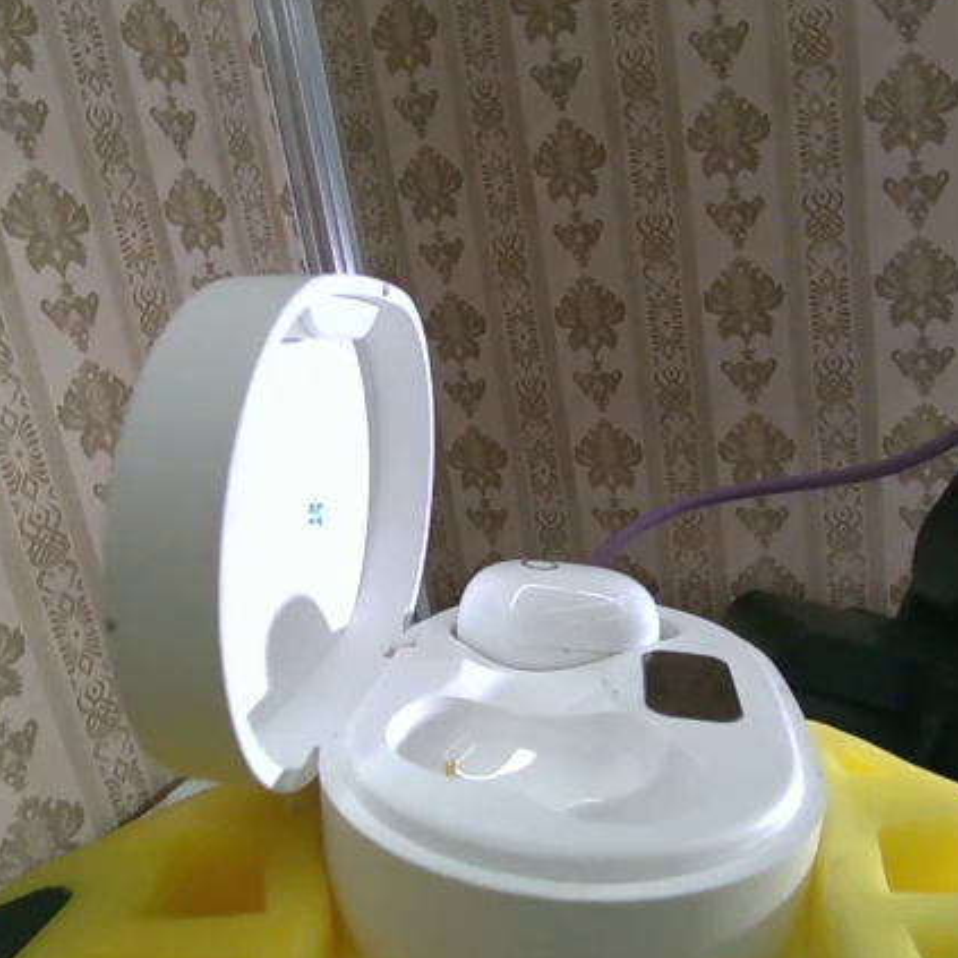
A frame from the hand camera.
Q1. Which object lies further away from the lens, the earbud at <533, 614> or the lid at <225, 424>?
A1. The earbud is deeper.

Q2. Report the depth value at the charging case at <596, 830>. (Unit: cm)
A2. About 5.6 centimeters from the camera.

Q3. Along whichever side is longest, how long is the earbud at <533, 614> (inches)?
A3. Around 0.8 inches, longest side.

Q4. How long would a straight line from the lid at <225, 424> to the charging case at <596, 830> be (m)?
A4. That's roughly 0.035 meters.

